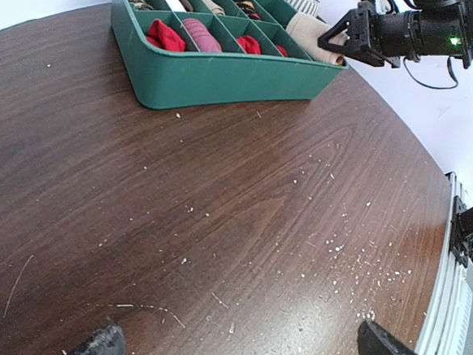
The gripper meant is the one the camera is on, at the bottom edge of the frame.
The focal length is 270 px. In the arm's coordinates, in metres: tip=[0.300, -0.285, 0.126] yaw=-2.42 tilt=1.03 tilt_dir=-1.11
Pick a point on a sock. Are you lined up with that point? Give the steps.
Sock: pixel (162, 36)
Where the gripper would land if lowered straight down: (182, 343)
Offset right in the picture ≈ -0.073 m
Offset up in the picture ≈ 0.270 m
Picture right, in the arm's axes = (cos(yaw), sin(yaw)) = (cos(-2.42), sin(-2.42)) = (-0.751, -0.661)
Picture up, in the arm's axes = (-sin(yaw), cos(yaw)) = (0.661, -0.751)
Move = offset right × picture right + offset up × picture up = -0.073 × (-0.751, -0.661) + 0.270 × (0.661, -0.751) = (0.233, -0.155) m
Target = tip + move = (0.300, -0.285) + (0.233, -0.155) = (0.533, -0.440) m
Distance to move = √(0.233² + (-0.155)²) = 0.280 m
Lined up (within 0.02 m)? 0.280 ≥ 0.02, so no
